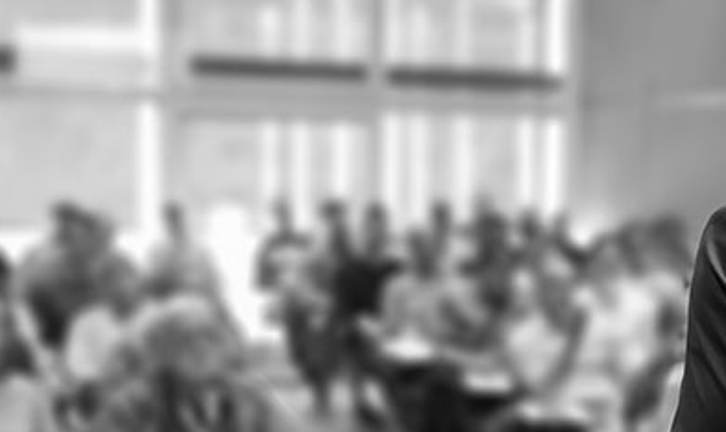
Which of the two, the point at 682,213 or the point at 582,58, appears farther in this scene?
the point at 582,58

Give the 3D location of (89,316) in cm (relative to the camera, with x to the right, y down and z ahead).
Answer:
(-124, 46, 657)

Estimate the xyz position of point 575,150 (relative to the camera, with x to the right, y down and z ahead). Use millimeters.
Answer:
(1965, -609, 13116)

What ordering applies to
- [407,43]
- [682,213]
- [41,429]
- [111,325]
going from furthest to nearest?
[407,43]
[682,213]
[111,325]
[41,429]

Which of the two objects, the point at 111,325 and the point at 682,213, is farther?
the point at 682,213

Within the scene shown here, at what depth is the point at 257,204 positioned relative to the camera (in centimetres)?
1242

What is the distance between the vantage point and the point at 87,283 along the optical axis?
7136mm

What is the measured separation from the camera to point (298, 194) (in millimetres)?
12510

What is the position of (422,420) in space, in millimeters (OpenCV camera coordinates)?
(307, 1063, 7380)

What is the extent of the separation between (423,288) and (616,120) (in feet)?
16.0

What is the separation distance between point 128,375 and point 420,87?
8.48 meters

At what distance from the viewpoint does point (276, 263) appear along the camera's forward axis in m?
10.7

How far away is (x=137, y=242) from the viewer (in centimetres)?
1224

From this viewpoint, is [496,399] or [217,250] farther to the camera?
[217,250]

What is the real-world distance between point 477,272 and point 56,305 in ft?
7.62

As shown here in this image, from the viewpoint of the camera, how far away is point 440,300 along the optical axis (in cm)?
754

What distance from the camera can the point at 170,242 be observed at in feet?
26.2

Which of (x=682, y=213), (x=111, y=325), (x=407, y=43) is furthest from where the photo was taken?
(x=407, y=43)

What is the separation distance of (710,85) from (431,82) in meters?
3.01

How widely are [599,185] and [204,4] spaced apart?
379 centimetres

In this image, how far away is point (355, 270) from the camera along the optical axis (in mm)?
8876

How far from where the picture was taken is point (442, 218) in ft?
32.0

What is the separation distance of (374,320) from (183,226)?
58.9 inches
